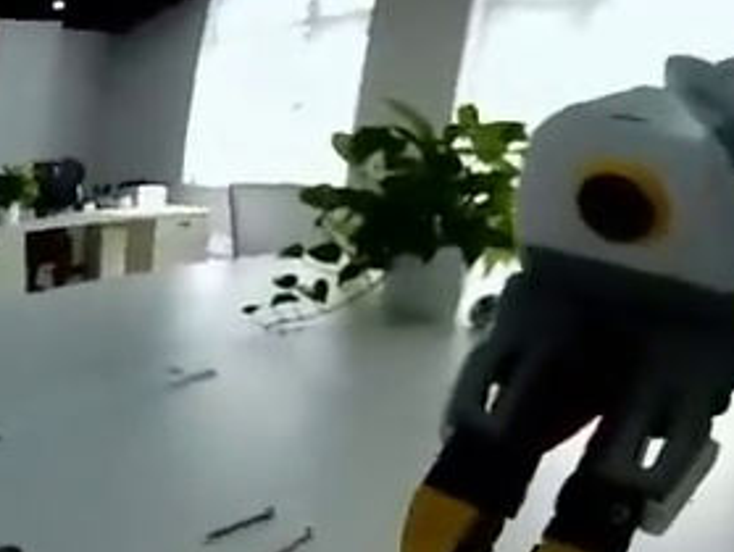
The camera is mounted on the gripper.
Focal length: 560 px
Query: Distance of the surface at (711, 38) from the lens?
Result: 7 feet
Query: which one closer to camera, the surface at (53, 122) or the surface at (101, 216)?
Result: The surface at (101, 216)
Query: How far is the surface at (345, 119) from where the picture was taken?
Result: 11 feet
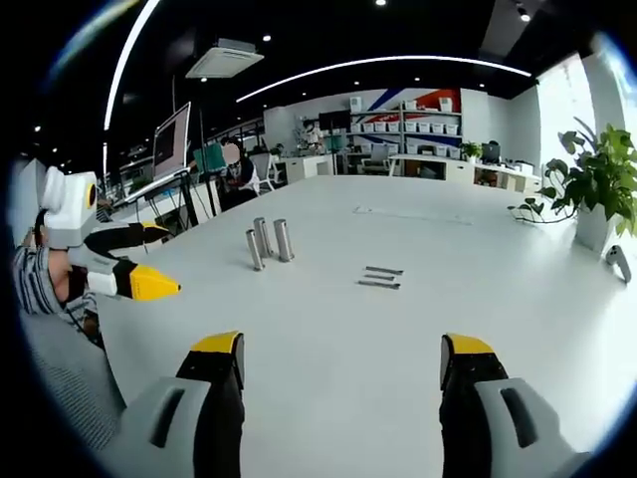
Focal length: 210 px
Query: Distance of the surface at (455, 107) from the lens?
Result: 12 feet
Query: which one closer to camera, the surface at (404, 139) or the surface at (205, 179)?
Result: The surface at (205, 179)
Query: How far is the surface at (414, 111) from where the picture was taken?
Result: 13 feet
